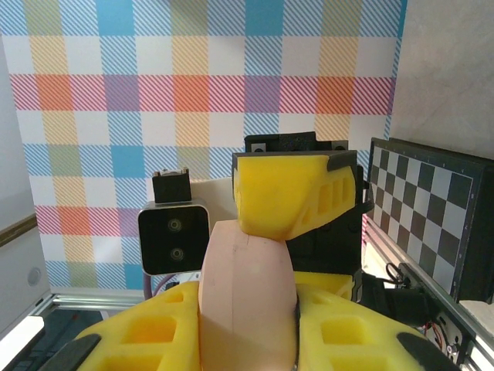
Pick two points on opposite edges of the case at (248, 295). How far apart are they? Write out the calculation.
Real size ≈ 2.5 cm
Endpoints: (198, 295), (296, 295)
Size in pixels = 296 − 198 = 98 px
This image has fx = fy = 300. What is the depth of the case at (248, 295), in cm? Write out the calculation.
Depth = focal length × real size ÷ size in pixels = 300 × 2.5 ÷ 98 = 7.7 cm
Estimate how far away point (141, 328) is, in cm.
6.6
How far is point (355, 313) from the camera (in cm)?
7.0
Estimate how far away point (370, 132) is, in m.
0.749
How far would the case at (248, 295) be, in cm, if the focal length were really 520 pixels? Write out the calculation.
Depth = focal length × real size ÷ size in pixels = 520 × 2.5 ÷ 98 = 13.3 cm
